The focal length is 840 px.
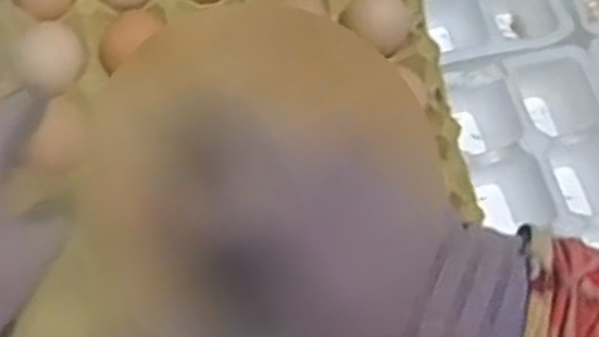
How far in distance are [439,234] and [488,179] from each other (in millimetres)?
146

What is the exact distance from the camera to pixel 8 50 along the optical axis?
0.469m

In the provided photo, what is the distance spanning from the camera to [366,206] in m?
0.492

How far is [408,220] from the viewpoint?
491mm

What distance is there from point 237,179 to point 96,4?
5.23 inches

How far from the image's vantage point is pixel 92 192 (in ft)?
1.534

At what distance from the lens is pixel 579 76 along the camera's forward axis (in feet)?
2.006

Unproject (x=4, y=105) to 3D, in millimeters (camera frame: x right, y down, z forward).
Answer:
(-139, -29, 383)

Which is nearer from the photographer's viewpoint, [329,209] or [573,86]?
[329,209]

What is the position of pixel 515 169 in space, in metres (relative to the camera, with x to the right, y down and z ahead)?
(0.145, 0.000, 0.583)

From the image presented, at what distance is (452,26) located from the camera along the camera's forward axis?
2.147ft

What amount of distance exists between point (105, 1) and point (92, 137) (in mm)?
84

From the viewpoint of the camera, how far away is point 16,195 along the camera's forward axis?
447 mm

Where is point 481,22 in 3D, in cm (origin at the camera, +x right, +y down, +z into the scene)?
(13.1, -10.6, 61.5)

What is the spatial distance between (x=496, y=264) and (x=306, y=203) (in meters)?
0.181

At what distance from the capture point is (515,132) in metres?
0.599

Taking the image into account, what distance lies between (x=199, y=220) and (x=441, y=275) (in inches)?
7.93

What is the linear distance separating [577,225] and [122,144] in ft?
0.989

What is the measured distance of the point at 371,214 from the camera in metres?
0.494
